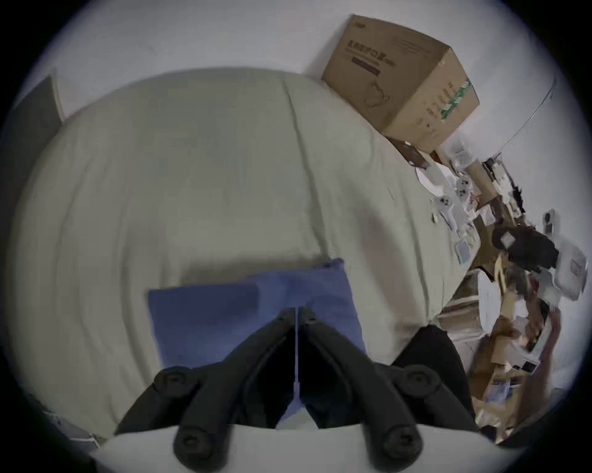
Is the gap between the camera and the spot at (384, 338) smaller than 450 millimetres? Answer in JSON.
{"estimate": true}

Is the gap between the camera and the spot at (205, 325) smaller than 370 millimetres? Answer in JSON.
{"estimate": true}

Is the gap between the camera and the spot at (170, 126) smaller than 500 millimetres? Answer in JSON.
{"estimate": true}

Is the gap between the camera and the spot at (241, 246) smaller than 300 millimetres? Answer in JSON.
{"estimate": true}

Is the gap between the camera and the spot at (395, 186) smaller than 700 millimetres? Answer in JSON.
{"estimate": true}

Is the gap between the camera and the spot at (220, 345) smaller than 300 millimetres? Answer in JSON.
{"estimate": true}

